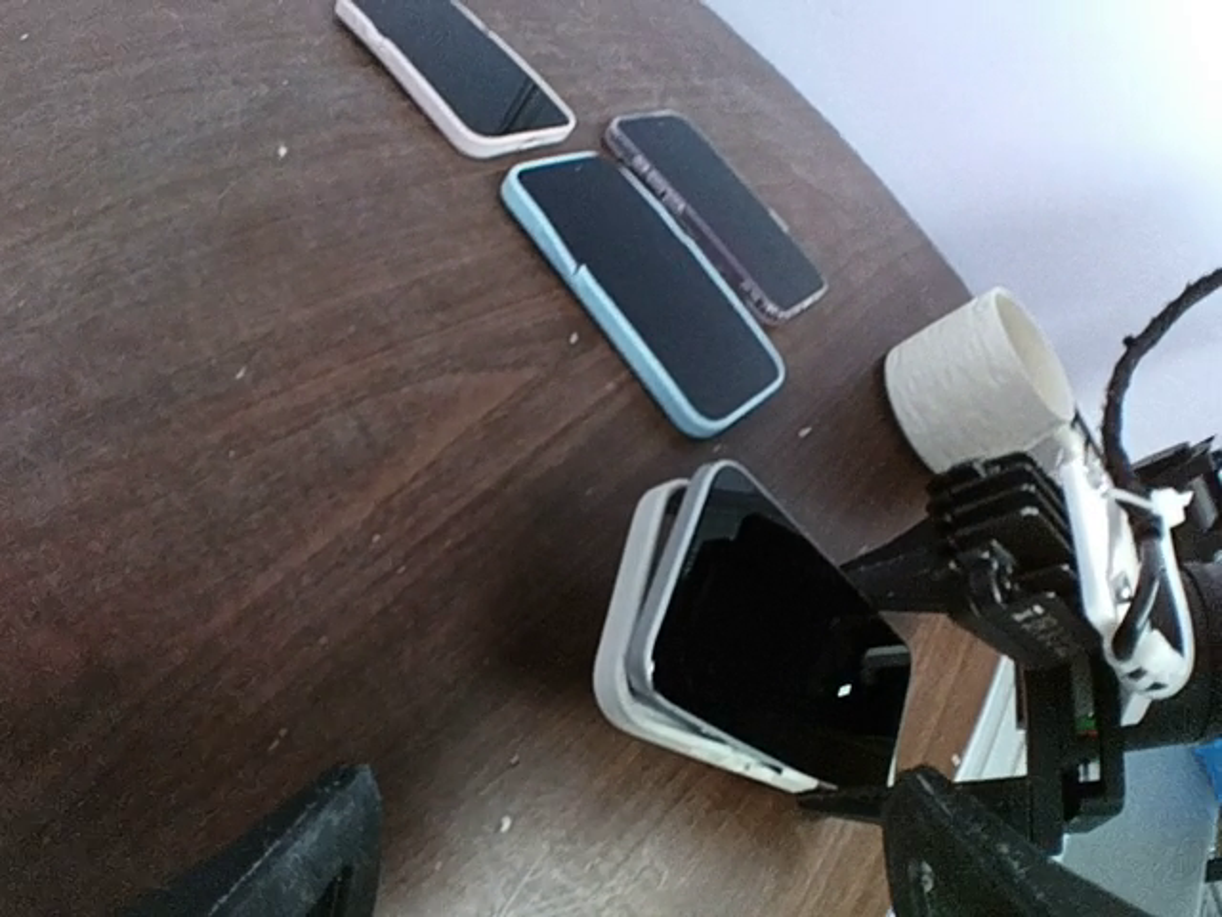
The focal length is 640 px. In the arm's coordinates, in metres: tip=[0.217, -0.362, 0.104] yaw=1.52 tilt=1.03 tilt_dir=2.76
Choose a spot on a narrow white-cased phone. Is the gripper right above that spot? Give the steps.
Narrow white-cased phone: at (631, 711)
Spot straight below the gripper: (474, 805)
Gap right in the image ≈ 0.024 m
Gap up in the image ≈ 0.024 m
Image right, in the arm's axes = (cos(yaw), sin(yaw)) = (cos(1.52), sin(1.52)) = (0.051, 0.999)
Image up, in the arm's axes = (-sin(yaw), cos(yaw)) = (-0.999, 0.051)
Move = gap right · image right + gap up · image up = 0.024 · (0.051, 0.999) + 0.024 · (-0.999, 0.051) = (-0.023, 0.025) m
Target = tip + move = (0.217, -0.362) + (-0.023, 0.025) = (0.194, -0.337) m
Distance to move = √((-0.023)² + 0.025²) = 0.034 m
Lined up (within 0.02 m)? 0.034 ≥ 0.02, so no
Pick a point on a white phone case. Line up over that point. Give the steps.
White phone case: at (482, 148)
Spot straight below the gripper: (474, 805)
Gap right in the image ≈ -0.040 m
Gap up in the image ≈ 0.265 m
Image right, in the arm's axes = (cos(yaw), sin(yaw)) = (cos(1.52), sin(1.52)) = (0.051, 0.999)
Image up, in the arm's axes = (-sin(yaw), cos(yaw)) = (-0.999, 0.051)
Move = gap right · image right + gap up · image up = -0.040 · (0.051, 0.999) + 0.265 · (-0.999, 0.051) = (-0.267, -0.026) m
Target = tip + move = (0.217, -0.362) + (-0.267, -0.026) = (-0.050, -0.388) m
Distance to move = √((-0.267)² + (-0.026)²) = 0.268 m
Already lined up (within 0.02 m)? 0.268 ≥ 0.02, so no
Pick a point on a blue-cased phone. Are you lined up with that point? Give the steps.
Blue-cased phone: at (694, 344)
Spot straight below the gripper: (474, 805)
Gap right in the image ≈ 0.071 m
Gap up in the image ≈ 0.186 m
Image right, in the arm's axes = (cos(yaw), sin(yaw)) = (cos(1.52), sin(1.52)) = (0.051, 0.999)
Image up, in the arm's axes = (-sin(yaw), cos(yaw)) = (-0.999, 0.051)
Move = gap right · image right + gap up · image up = 0.071 · (0.051, 0.999) + 0.186 · (-0.999, 0.051) = (-0.182, 0.080) m
Target = tip + move = (0.217, -0.362) + (-0.182, 0.080) = (0.035, -0.282) m
Distance to move = √((-0.182)² + 0.080²) = 0.199 m
Lined up (within 0.02 m)? 0.199 ≥ 0.02, so no
